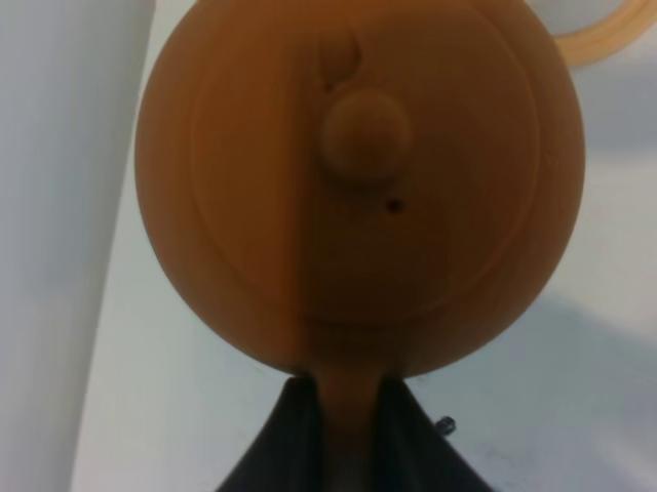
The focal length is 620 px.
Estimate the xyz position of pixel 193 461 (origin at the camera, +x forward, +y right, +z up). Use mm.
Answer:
(333, -70, -117)

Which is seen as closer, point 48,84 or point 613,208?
point 613,208

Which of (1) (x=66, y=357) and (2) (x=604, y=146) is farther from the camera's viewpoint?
(1) (x=66, y=357)

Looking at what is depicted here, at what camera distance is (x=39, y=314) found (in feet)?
1.292

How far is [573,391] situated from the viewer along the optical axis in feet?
0.693

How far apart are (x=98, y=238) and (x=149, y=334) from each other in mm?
88

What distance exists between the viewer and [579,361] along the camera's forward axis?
0.210 metres

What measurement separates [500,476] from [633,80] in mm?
143

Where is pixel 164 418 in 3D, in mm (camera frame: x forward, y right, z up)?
(348, -89, -98)

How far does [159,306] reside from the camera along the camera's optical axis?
1.161 feet

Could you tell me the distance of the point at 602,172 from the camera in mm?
207

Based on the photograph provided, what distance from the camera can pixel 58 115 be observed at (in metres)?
0.372

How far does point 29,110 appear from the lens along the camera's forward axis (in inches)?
14.24

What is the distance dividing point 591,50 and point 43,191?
0.308 meters

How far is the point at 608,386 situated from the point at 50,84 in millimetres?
329

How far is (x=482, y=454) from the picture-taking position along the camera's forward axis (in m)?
0.231

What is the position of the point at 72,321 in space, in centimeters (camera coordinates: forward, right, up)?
(41.2, -16.5, -5.2)

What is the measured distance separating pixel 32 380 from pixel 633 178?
0.366 metres

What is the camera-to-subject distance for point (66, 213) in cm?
39.0

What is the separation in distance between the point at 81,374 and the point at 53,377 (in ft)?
0.056

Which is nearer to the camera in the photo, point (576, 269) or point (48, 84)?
point (576, 269)
